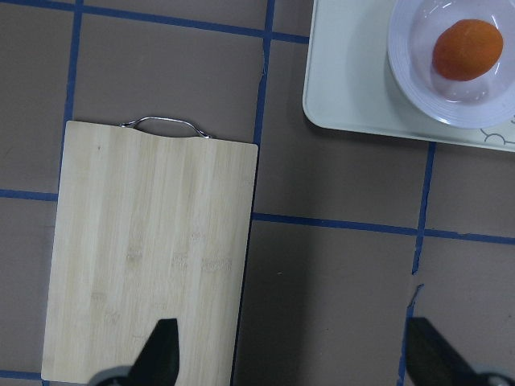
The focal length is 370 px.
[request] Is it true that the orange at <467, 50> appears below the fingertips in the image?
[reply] no
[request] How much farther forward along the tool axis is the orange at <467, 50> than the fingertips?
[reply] 30.6 cm
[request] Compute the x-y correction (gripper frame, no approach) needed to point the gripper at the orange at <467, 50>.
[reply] right 23.1 cm and up 19.5 cm
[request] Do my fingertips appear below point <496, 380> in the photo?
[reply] no
